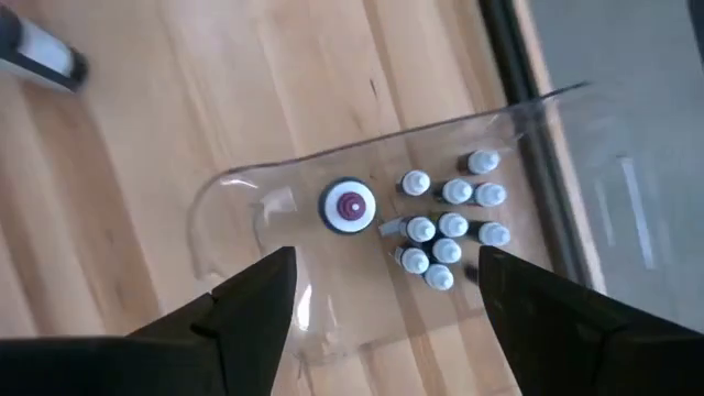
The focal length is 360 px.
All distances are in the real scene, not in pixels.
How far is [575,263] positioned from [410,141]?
0.18 m

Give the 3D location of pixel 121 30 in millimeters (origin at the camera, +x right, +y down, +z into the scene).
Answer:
(-179, -127, 265)

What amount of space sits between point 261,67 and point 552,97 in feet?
0.80

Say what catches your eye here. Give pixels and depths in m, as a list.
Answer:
- bin (238, 193): 0.279 m

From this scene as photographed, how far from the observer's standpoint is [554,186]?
288 millimetres

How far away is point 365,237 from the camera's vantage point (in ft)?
0.96

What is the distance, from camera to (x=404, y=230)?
284 mm

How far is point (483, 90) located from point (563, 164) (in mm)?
90

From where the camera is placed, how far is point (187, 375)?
50mm

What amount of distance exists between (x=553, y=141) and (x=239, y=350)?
0.954 feet

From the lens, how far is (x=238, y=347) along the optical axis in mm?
66

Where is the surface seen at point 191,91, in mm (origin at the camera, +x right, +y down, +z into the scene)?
(-129, -82, 273)

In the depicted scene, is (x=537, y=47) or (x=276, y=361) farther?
(x=537, y=47)

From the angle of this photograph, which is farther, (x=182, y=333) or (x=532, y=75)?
(x=532, y=75)

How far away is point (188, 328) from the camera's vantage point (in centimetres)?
6.0

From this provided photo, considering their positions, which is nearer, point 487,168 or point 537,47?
point 487,168

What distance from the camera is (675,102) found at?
3.230 ft

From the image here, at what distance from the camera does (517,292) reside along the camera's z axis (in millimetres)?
83
